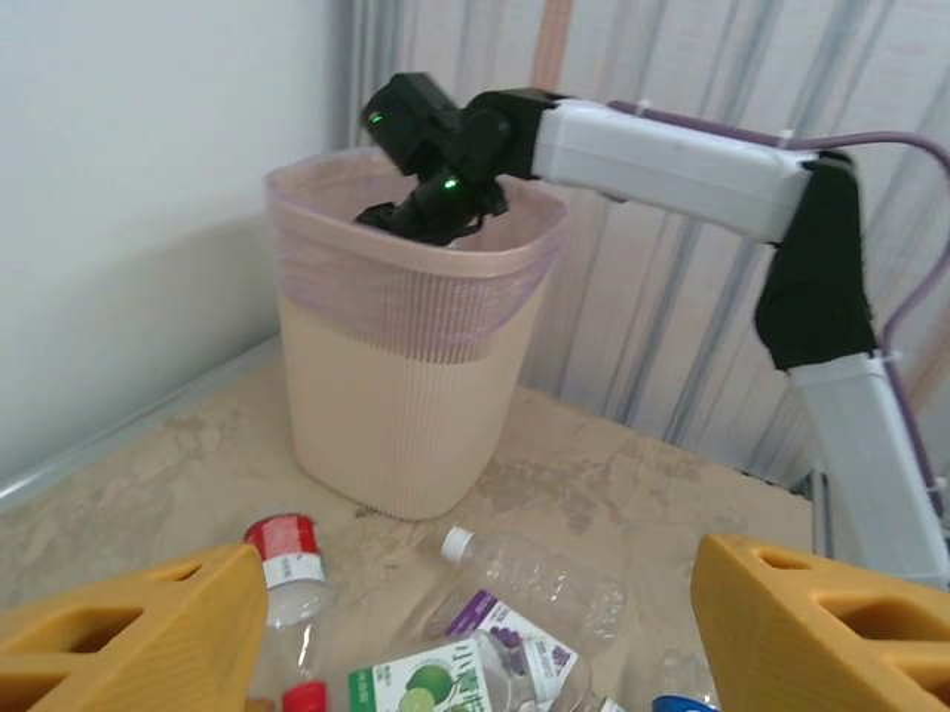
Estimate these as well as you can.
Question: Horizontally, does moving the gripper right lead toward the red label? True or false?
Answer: False

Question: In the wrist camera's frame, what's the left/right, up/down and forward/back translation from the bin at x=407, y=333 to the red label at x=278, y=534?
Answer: Left 4.3 inches, down 6.5 inches, forward 0.8 inches

